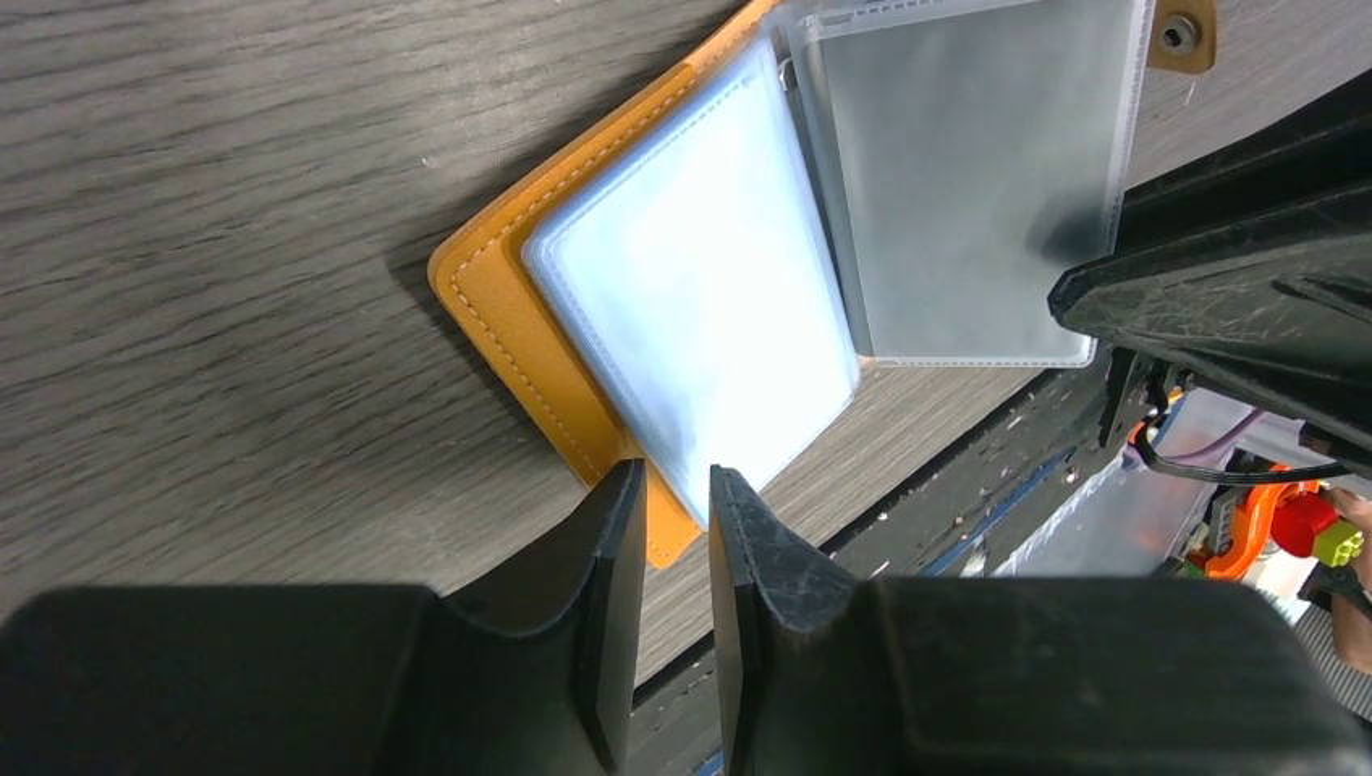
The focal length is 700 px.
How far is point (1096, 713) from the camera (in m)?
0.030
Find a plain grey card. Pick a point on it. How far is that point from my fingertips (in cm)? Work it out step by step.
Where the fingertips would meet: pixel (671, 476), depth ≈ 14.9 cm
Plain grey card: pixel (969, 104), depth ≈ 13.2 cm
Ahead = object depth - fingertip depth = 13.2 - 14.9 = -1.7 cm
Right of the fingertips ≈ 5.7 cm
Down from the fingertips ≈ -7.3 cm
Straight-line distance = sqrt(ahead^2 + right^2 + down^2) = sqrt((-1.7)^2 + 5.7^2 + (-7.3)^2) = 9.4 cm
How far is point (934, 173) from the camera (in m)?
0.144
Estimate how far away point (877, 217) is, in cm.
15.4
